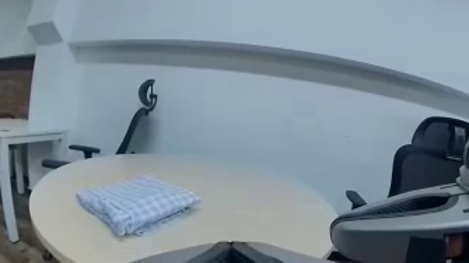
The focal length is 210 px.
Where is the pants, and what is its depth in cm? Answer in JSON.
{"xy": [139, 202], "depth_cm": 41.7}
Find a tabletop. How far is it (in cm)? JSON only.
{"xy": [262, 202], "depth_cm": 65.5}
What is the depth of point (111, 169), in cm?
74.0
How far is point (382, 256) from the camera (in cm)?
10.4
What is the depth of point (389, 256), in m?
0.10
